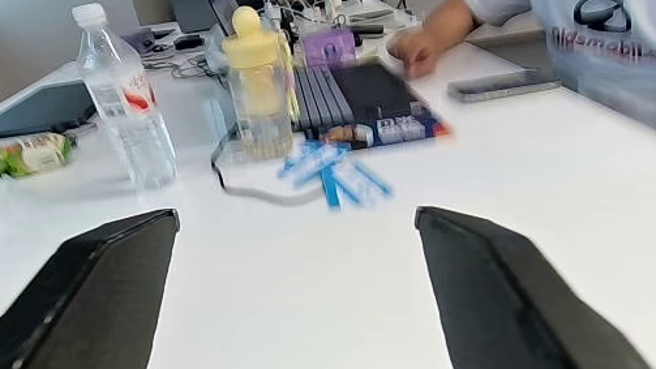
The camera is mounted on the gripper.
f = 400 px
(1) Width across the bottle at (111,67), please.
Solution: I'd say 6.7 centimetres.
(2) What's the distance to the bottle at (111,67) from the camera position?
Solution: Around 46.8 centimetres.
